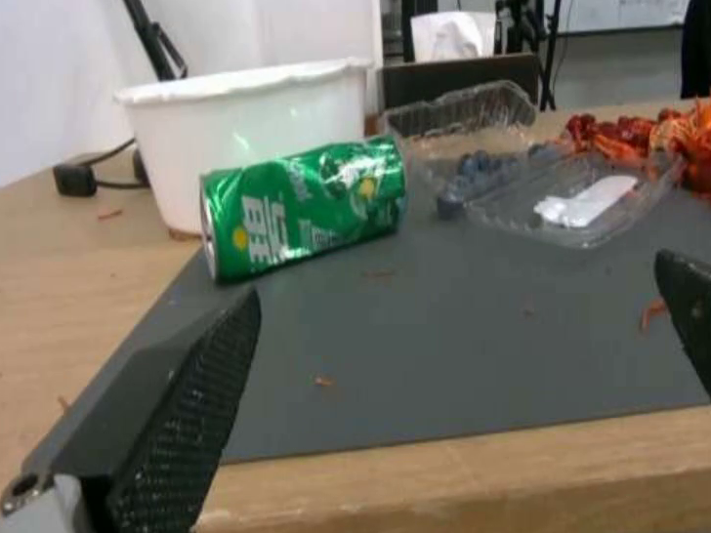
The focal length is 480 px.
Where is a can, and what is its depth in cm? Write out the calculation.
Pixel: (276, 212)
Opposite edges: (202, 231), (405, 184)
Size in the image = √((405 - 202)² + (231 - 184)²) = 208 px
Physical size ≈ 14.4 cm
Depth = focal length · physical size / size in the image = 480 · 14.4 / 208 = 33.2 cm
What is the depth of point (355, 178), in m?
0.344
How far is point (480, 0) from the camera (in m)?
2.466
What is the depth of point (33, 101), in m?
0.769
